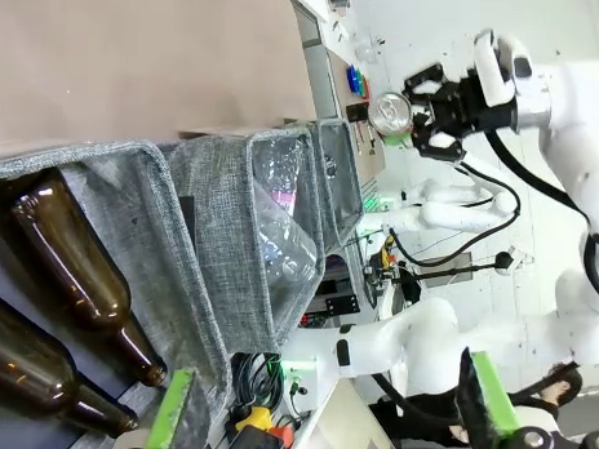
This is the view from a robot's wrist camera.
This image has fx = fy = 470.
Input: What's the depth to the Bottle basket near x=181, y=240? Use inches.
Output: About 14.3 in.
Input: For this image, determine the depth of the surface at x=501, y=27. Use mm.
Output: About 2890 mm.
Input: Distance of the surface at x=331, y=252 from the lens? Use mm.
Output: About 788 mm.
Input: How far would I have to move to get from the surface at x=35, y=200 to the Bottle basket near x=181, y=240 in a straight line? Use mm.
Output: About 140 mm.
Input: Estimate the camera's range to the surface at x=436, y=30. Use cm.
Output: About 302.8 cm.
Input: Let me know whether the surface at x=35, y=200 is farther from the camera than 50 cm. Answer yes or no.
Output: No.
